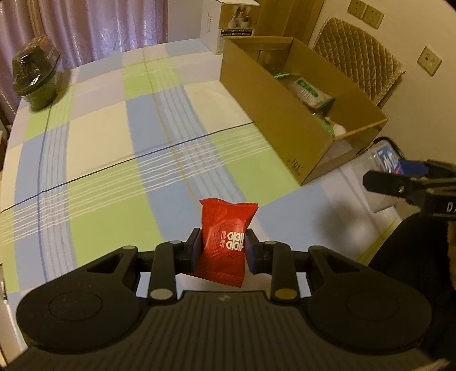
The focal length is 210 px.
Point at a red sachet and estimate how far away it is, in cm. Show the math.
Location: (225, 240)
Endpoints: (218, 283), (229, 202)
Apparent span = sqrt((229 - 218)**2 + (283 - 202)**2) = 82 px
Physical span ~ 5.9 cm
Depth = focal length * physical span / apparent span = 210 * 5.9 / 82 = 15.1 cm
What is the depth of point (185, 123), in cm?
40.8
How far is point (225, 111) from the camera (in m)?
0.44
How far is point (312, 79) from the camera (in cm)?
46.9
